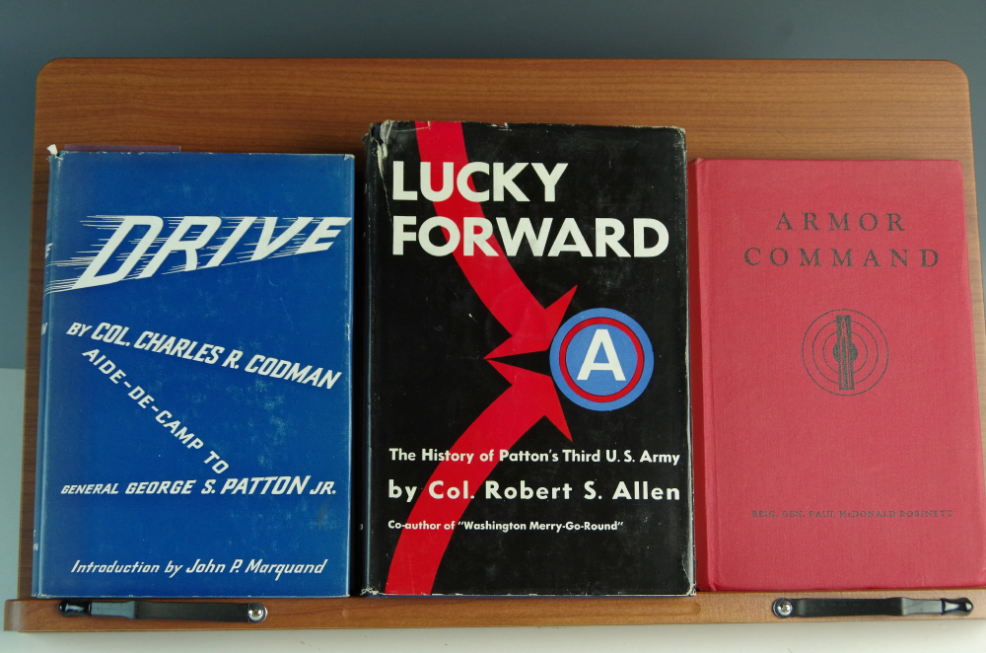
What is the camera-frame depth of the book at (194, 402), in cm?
71.3
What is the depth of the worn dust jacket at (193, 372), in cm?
71.3
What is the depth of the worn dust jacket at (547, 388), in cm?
70.7
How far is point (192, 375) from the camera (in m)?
0.698
